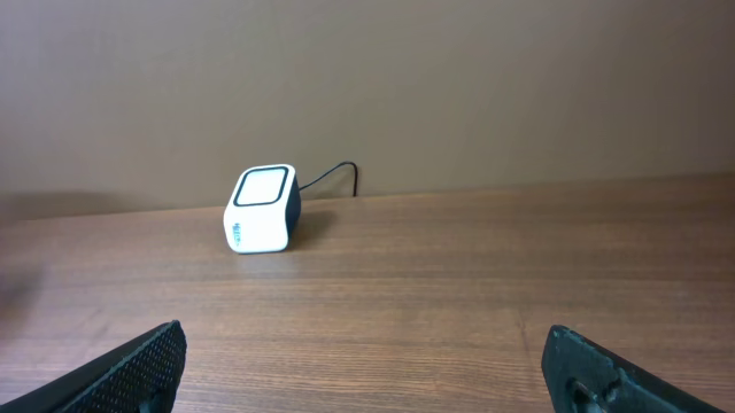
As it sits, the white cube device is 86 mm tall.
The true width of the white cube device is 105 mm.
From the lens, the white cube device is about 498 mm away.
